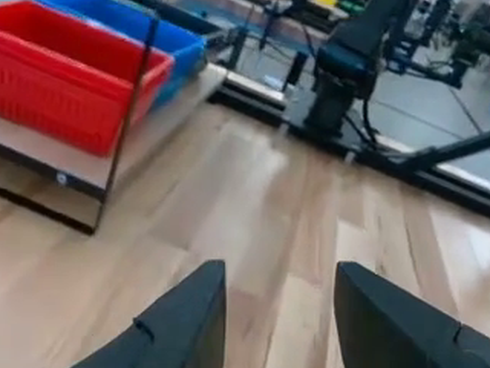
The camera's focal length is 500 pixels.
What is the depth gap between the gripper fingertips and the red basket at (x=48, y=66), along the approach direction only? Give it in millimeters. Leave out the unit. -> 291
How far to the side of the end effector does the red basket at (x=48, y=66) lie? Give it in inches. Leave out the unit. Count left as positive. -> 6
